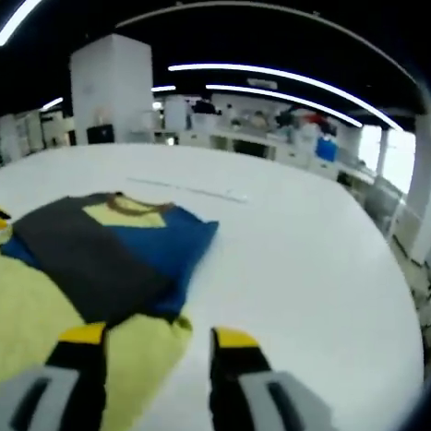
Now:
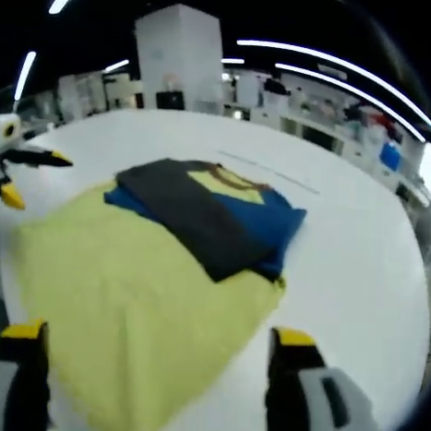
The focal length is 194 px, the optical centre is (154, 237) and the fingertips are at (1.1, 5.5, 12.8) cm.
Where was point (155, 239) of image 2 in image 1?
[38, 290]
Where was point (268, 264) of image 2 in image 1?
[163, 302]
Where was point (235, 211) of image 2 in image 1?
[128, 243]
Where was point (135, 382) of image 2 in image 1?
out of view
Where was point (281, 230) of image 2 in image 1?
[185, 252]
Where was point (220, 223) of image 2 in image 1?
[104, 261]
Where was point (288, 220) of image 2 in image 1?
[195, 238]
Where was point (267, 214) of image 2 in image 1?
[167, 237]
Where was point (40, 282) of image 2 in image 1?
out of view
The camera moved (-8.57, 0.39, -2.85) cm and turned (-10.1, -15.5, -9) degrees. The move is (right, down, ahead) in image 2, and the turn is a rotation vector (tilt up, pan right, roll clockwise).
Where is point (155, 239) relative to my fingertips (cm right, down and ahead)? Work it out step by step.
Match in image 1: (38, 290)
Lens distortion: too large to triangulate
Estimated depth ≈ 25.2 cm
Right of the camera = (x - centre x) · depth / focal length = (155 - 154) · 25.2 / 194 = 0.1 cm
Down from the camera = (y - centre y) · depth / focal length = (239 - 237) · 25.2 / 194 = 0.3 cm
From the fingertips = (right, down, depth) - fingertips = (0.1, 0.3, 25.2) - (1.1, 5.5, 12.8) = (-1.0, -5.2, 12.4) cm
Is that point where the fingertips would close? no
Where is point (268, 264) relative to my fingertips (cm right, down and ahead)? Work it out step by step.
Match in image 1: (163, 302)
Lens distortion: too large to triangulate
Estimated depth ≈ 19.7 cm
Right of the camera ≈ 13.1 cm
Down from the camera ≈ 3.2 cm
From the fingertips = (right, down, depth) - fingertips = (13.1, 3.2, 19.7) - (1.1, 5.5, 12.8) = (12.0, -2.3, 6.9) cm
Is that point where the fingertips would close? no
